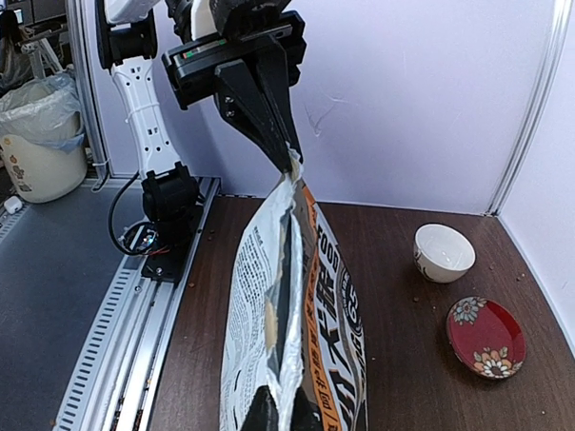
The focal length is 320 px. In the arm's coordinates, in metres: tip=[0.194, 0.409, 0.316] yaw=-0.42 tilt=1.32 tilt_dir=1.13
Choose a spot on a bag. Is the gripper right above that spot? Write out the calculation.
Bag: at (292, 395)
Where the gripper would land: (280, 399)
Gap right in the image ~ 0.001 m
Gap up in the image ~ -0.006 m
Image right, in the arm's axes = (cos(yaw), sin(yaw)) = (cos(-0.42), sin(-0.42)) = (0.913, -0.408)
Image up, in the arm's axes = (-sin(yaw), cos(yaw)) = (0.408, 0.913)
Move = gap right * image right + gap up * image up = 0.001 * (0.913, -0.408) + (-0.006) * (0.408, 0.913) = (-0.002, -0.006) m
Goal = tip + move = (0.194, 0.409) + (-0.002, -0.006) = (0.192, 0.403) m
Length of the move = sqrt((-0.002)**2 + (-0.006)**2) = 0.006 m
Lined up (within 0.02 m)? 0.006 < 0.02, so yes
